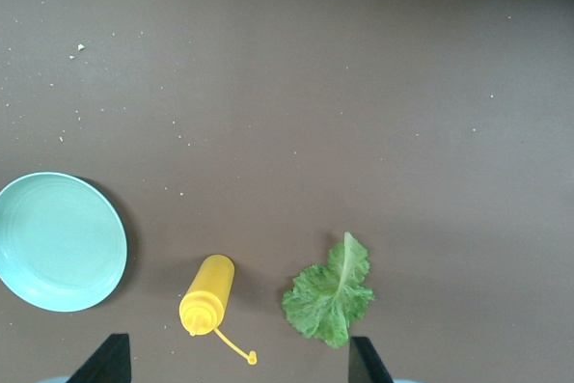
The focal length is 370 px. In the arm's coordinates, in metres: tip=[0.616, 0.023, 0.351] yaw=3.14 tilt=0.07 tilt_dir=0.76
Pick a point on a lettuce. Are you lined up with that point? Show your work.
Lettuce: at (328, 298)
Spot straight below the gripper: (269, 211)
Gap right in the image ≈ 0.079 m
Gap up in the image ≈ -0.118 m
Image right, in the arm's axes = (cos(yaw), sin(yaw)) = (cos(3.14), sin(3.14)) = (-1.000, 0.002)
Image up, in the arm's axes = (-sin(yaw), cos(yaw)) = (-0.002, -1.000)
Move = gap right · image right + gap up · image up = 0.079 · (-1.000, 0.002) + (-0.118) · (-0.002, -1.000) = (-0.079, 0.118) m
Target = tip + move = (0.616, 0.023) + (-0.079, 0.118) = (0.537, 0.141) m
Length of the move = √((-0.079)² + 0.118²) = 0.142 m
Lined up (within 0.02 m)? 0.142 ≥ 0.02, so no
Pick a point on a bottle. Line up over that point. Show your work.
Bottle: at (204, 303)
Spot straight below the gripper: (269, 211)
Gap right in the image ≈ -0.063 m
Gap up in the image ≈ -0.070 m
Image right, in the arm's axes = (cos(yaw), sin(yaw)) = (cos(3.14), sin(3.14)) = (-1.000, 0.002)
Image up, in the arm's axes = (-sin(yaw), cos(yaw)) = (-0.002, -1.000)
Move = gap right · image right + gap up · image up = -0.063 · (-1.000, 0.002) + (-0.070) · (-0.002, -1.000) = (0.063, 0.070) m
Target = tip + move = (0.616, 0.023) + (0.063, 0.070) = (0.679, 0.093) m
Length of the move = √(0.063² + 0.070²) = 0.094 m
Lined up already (within 0.02 m)? 0.094 ≥ 0.02, so no
